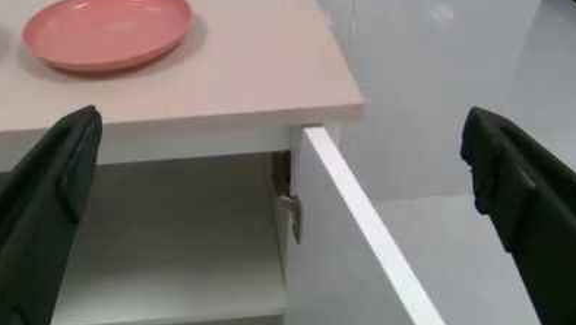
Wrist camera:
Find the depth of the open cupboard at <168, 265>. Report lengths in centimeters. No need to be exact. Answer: Around 70 cm.
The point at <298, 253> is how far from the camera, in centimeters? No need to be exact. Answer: Roughly 51 cm.
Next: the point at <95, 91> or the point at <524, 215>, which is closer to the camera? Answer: Pretty sure it's the point at <524, 215>.
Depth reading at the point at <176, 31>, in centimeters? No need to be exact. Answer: 47 cm from the camera.
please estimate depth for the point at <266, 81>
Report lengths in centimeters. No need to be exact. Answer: 41 cm from the camera.
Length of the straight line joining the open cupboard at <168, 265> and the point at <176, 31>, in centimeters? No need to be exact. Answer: Looks like 37 cm.
